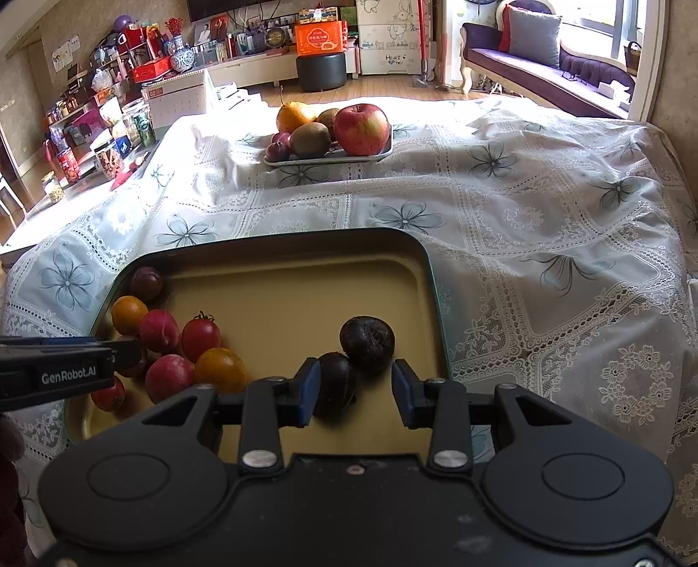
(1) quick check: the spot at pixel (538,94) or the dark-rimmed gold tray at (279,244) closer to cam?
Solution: The dark-rimmed gold tray at (279,244).
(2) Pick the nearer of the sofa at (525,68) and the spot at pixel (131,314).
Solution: The spot at pixel (131,314).
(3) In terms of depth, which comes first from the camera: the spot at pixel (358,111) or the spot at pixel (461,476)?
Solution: The spot at pixel (461,476).
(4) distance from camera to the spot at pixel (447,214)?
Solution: 34.4 centimeters.
